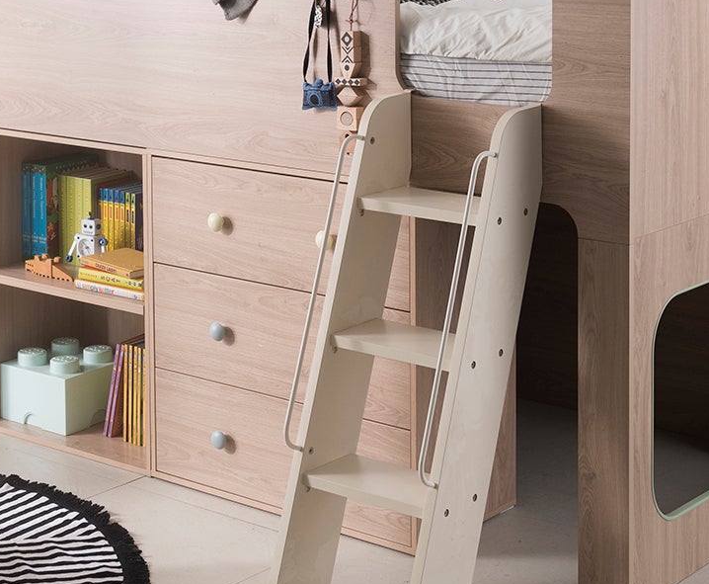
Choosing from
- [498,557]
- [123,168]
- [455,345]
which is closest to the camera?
[455,345]

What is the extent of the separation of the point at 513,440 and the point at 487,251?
79cm

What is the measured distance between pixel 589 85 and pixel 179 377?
1.14 meters

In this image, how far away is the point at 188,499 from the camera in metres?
3.20

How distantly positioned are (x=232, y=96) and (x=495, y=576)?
103cm

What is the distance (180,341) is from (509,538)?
77cm

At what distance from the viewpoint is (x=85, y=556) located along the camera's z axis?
2.90m

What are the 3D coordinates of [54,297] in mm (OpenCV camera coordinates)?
(-716, 14, 3769)

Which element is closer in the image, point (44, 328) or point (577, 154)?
point (577, 154)

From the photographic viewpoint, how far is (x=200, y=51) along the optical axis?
306 cm

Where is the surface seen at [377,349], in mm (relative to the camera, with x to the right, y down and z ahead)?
(38, 93, 2593)

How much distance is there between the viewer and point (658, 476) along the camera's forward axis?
3341 millimetres

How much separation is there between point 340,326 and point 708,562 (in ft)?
2.70

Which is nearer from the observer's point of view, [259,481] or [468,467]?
[468,467]

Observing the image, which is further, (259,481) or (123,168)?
(123,168)

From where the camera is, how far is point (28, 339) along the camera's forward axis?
3725 millimetres

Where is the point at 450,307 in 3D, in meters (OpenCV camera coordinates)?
(0.15, 0.02, 2.45)

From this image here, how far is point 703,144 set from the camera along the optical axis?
2.73 m

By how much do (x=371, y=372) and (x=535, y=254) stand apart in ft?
3.46

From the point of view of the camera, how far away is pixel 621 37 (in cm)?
248

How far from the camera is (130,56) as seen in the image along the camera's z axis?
3183 mm

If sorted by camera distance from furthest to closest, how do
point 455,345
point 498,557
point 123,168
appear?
1. point 123,168
2. point 498,557
3. point 455,345

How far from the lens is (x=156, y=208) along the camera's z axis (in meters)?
3.21
